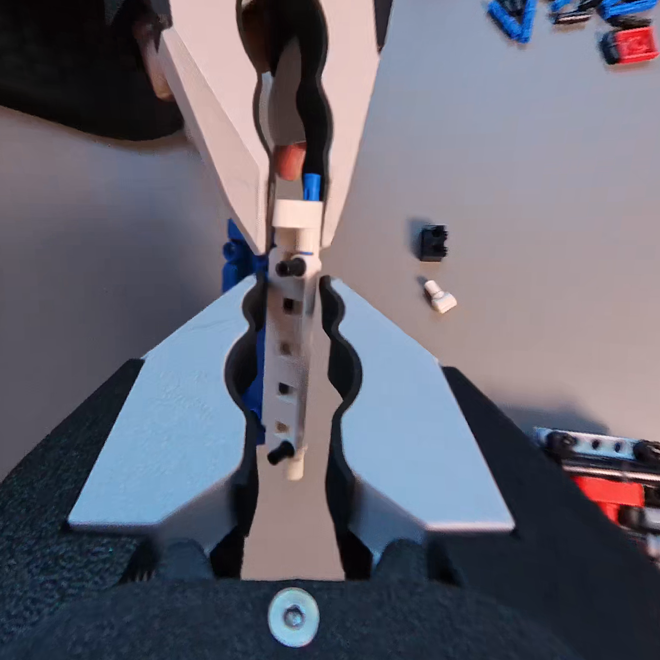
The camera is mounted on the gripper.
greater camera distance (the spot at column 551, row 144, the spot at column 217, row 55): The spot at column 551, row 144.
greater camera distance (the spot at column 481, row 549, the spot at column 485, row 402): The spot at column 485, row 402.
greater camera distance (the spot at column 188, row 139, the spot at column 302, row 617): The spot at column 188, row 139.
